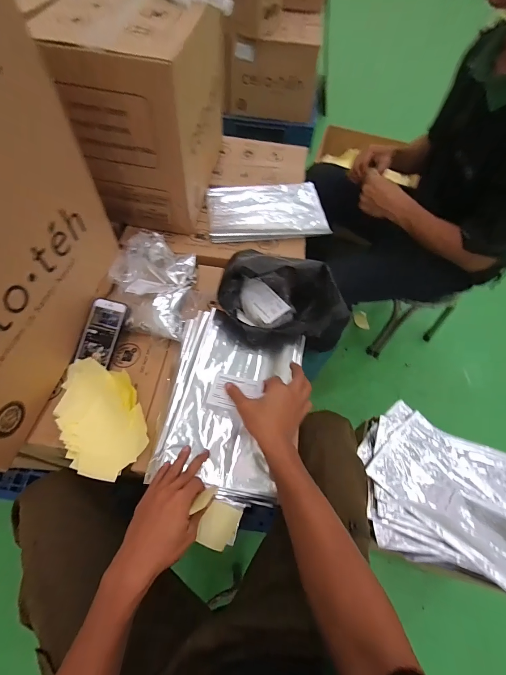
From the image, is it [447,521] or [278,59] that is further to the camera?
[278,59]

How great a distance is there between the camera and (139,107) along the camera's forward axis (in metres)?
0.525

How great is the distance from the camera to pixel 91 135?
0.543m

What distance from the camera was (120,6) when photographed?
571mm

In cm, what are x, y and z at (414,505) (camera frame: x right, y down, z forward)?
(33.2, 34.5, 62.6)

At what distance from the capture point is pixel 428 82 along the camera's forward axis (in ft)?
5.796

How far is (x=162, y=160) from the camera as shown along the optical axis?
0.603 m

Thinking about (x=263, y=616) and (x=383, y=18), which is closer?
(x=263, y=616)

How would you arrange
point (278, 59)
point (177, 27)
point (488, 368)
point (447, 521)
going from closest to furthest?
point (177, 27) → point (447, 521) → point (488, 368) → point (278, 59)

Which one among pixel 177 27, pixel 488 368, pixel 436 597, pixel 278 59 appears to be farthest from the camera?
pixel 278 59

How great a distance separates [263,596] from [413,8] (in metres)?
2.541

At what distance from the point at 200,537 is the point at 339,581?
18.2cm

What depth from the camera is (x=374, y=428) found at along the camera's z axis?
28.02 inches

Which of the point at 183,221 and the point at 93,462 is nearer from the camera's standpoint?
the point at 93,462

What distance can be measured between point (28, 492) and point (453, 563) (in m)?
0.749

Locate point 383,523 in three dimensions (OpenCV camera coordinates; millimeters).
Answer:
(259, 369, 606)

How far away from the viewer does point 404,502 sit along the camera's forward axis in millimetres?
628

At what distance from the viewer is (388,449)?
69.1cm

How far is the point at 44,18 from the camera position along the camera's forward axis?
0.513 metres

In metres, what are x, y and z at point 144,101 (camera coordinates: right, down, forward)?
(-0.186, -0.403, 0.520)

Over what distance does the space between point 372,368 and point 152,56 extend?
102.2 centimetres

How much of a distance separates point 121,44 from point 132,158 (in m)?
0.164

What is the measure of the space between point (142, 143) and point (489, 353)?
1129mm
